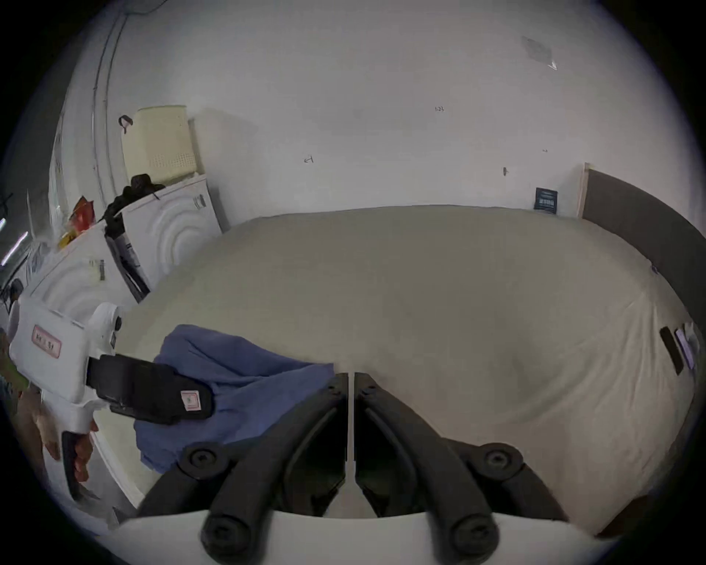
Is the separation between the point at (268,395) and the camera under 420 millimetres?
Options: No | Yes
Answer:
Yes
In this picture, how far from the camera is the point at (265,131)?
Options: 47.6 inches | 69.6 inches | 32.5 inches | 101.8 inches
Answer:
32.5 inches
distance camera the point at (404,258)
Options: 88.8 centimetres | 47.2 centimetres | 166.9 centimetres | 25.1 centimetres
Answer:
47.2 centimetres
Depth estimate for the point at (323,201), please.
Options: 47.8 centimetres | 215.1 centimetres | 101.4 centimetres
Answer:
101.4 centimetres
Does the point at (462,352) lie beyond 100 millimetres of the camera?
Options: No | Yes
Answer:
Yes
